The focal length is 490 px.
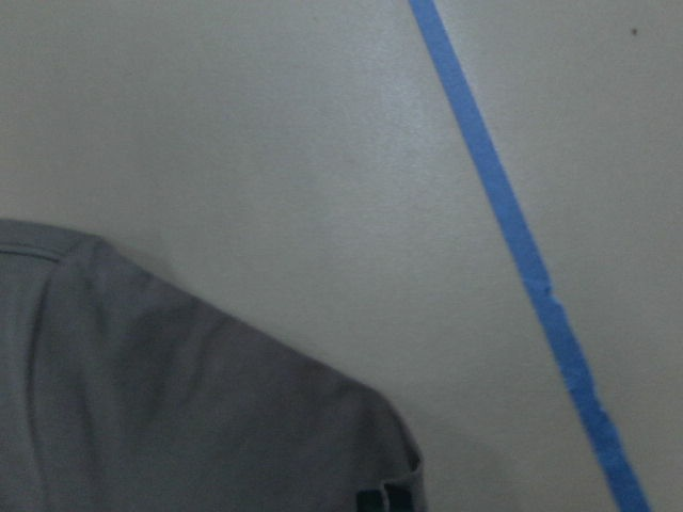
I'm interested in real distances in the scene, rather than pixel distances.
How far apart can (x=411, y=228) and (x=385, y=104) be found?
0.058 m

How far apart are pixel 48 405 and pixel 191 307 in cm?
6.8

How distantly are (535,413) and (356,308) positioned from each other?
7.4cm

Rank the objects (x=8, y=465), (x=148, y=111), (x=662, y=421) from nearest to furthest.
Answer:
(x=662, y=421), (x=8, y=465), (x=148, y=111)

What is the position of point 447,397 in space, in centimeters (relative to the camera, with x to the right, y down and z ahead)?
(3.8, 5.2, 18.0)

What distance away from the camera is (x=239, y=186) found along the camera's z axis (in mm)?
212

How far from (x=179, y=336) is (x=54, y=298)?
58 millimetres

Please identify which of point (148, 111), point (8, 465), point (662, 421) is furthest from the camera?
point (148, 111)

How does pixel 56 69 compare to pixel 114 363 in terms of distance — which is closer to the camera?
pixel 114 363

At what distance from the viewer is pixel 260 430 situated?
185 mm

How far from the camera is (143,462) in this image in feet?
0.612

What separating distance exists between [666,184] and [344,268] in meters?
0.129

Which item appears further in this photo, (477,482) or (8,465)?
(8,465)

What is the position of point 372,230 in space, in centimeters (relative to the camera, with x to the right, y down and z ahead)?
(1.2, -1.0, 20.0)

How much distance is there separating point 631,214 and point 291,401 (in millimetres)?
148

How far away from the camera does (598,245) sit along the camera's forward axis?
18.7 cm

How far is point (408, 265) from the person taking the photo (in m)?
0.194

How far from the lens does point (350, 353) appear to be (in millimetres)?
189

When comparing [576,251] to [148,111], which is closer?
[576,251]

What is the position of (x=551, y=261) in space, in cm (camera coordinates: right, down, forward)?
(7.9, 0.3, 18.8)

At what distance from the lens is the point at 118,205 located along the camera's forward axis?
0.218 m

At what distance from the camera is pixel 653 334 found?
0.177 meters

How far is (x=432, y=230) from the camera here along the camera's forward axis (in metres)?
0.197
